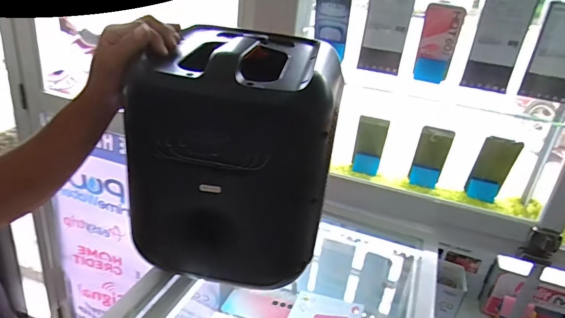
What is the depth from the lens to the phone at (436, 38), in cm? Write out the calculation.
Edges: (448, 4), (428, 82)
True span across the view: about 16.2 cm
Apparent span = sqrt((448 - 428)^2 + (82 - 4)^2) = 81 px
Focal length: about 410 px
Distance from the camera = focal length * true span / apparent span = 410 * 16.2 / 81 = 82.0 cm
